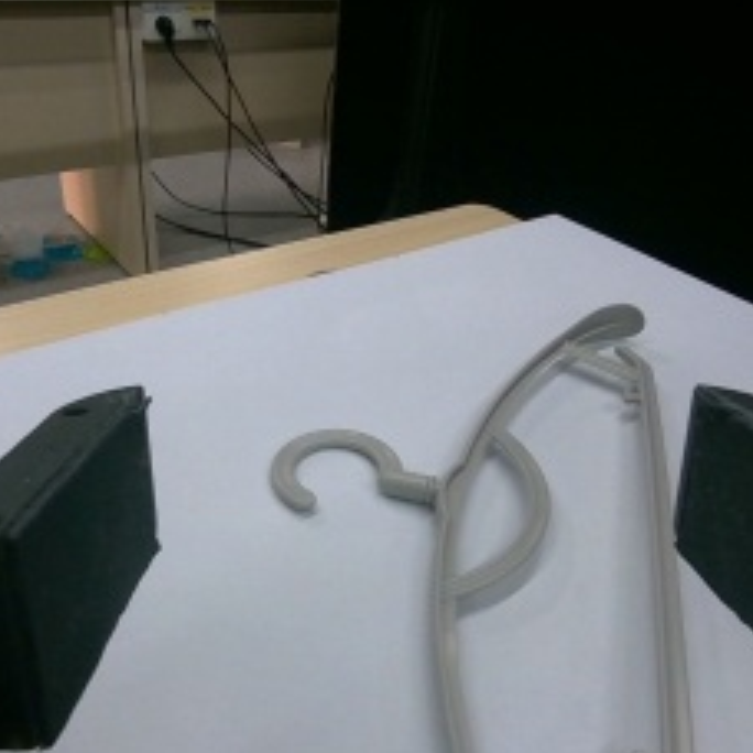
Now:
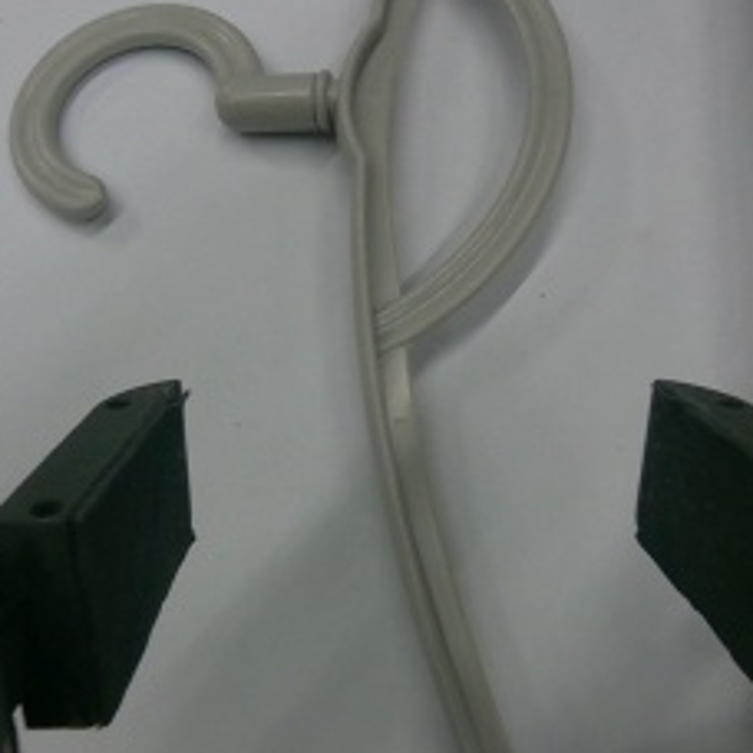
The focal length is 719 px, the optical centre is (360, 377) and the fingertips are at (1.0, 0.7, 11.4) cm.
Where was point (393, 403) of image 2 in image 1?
[448, 625]
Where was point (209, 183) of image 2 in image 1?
[365, 514]
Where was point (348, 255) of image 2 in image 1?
[430, 558]
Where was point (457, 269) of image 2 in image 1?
[486, 574]
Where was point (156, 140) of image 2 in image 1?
[343, 488]
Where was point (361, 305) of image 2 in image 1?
[436, 576]
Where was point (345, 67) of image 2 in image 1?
[443, 477]
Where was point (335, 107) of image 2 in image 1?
[436, 493]
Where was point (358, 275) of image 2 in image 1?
[436, 563]
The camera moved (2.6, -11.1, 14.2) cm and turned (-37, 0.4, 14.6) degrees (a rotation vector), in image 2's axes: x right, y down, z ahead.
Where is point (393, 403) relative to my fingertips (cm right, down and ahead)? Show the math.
In image 1: (448, 625)
Lens distortion: small
With the camera's turn undone = (448, 625) rotated by (37, -0.4, -14.6) degrees = (442, 119)
Shift in y = 119 - 403 = -284 px
Pixels from centre = 119 - 377 = -258 px
Depth = (focal length * move down - pixels from centre * move ahead) / shift = (719 * (-11.1) - (-258) * 14.2) / (-284) = (-7980.9 - (-3663.6)) / (-284) = -4317.3 / (-284) = 15.2 cm
Right of the camera = (x - centre x) * depth / focal length = (393 - 360) * 15.2 / 719 = 0.7 cm
Down from the camera = (y - centre y) * depth / focal length = (403 - 377) * 15.2 / 719 = 0.5 cm
From the fingertips = (right, down, depth) - fingertips = (0.7, 0.5, 15.2) - (1.0, 0.7, 11.4) = (-0.3, -0.2, 3.8) cm
Between the fingers? no
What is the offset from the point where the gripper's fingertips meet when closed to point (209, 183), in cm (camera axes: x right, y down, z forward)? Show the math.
In image 1: (365, 514)
Lens distortion: small
With the camera's turn undone = (365, 514) rotated by (37, -0.4, -14.6) degrees = (333, 23)
Shift in y = 23 - 183 = -160 px
Pixels from centre = 23 - 377 = -354 px
Depth = (focal length * move down - pixels from centre * move ahead) / shift = (719 * (-11.1) - (-354) * 14.2) / (-160) = (-7980.9 - (-5026.8)) / (-160) = -2954.1 / (-160) = 18.5 cm
Right of the camera = (x - centre x) * depth / focal length = (209 - 360) * 18.5 / 719 = -3.9 cm
Down from the camera = (y - centre y) * depth / focal length = (183 - 377) * 18.5 / 719 = -5.0 cm
From the fingertips = (right, down, depth) - fingertips = (-3.9, -5.0, 18.5) - (1.0, 0.7, 11.4) = (-4.9, -5.7, 7.1) cm
Between the fingers? no
